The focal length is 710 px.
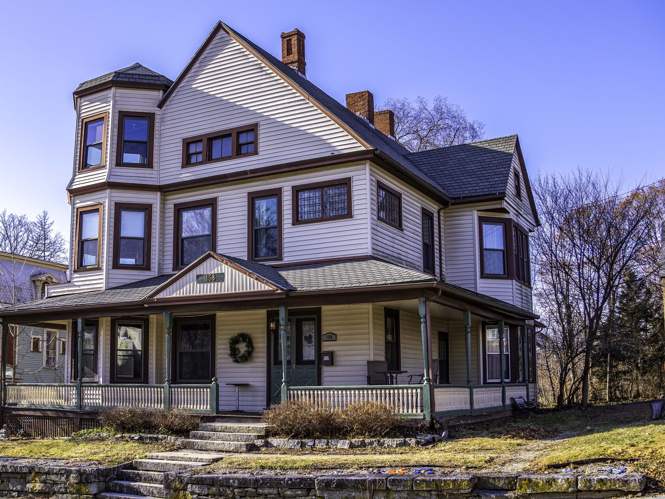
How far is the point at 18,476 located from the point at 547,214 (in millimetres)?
20848

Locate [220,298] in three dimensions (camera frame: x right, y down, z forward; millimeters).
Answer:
(-2520, 1100, 15985)

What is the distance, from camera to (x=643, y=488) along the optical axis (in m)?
8.54

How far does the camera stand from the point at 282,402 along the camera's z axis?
568 inches

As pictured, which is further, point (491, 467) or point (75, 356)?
point (75, 356)

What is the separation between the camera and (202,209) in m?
19.6

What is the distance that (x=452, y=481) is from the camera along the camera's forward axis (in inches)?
365

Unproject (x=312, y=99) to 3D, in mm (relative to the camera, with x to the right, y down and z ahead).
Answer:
(-526, -3833, 18243)

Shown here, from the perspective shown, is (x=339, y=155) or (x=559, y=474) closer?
(x=559, y=474)

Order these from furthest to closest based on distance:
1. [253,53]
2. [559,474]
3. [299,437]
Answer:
1. [253,53]
2. [299,437]
3. [559,474]

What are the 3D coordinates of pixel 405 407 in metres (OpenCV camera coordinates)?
(1.40, 3.03, 13.77)

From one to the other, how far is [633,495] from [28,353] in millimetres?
30303

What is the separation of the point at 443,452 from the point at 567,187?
680 inches

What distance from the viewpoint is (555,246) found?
86.6ft

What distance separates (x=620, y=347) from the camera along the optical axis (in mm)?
25330

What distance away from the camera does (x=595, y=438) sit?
474 inches

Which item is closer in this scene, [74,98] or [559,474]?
[559,474]

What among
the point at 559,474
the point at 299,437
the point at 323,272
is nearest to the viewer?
the point at 559,474

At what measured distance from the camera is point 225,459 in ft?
40.6

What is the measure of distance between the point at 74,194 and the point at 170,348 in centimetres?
655

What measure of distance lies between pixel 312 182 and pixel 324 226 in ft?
4.01

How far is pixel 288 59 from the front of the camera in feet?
78.0

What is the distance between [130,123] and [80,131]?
5.47 feet
